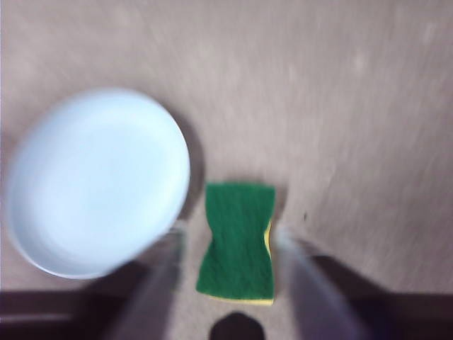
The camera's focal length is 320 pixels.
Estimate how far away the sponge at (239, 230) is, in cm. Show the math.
Real size ≈ 10.0 cm
Endpoints: (234, 300), (243, 182)
Size in pixels = √((243 - 234)² + (300 - 182)²) = 118 px
Distance = focal length × real size / size in pixels = 320 × 10.0 / 118 = 27.1 cm
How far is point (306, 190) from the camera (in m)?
0.32
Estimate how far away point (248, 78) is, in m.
0.38
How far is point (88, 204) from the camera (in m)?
0.34
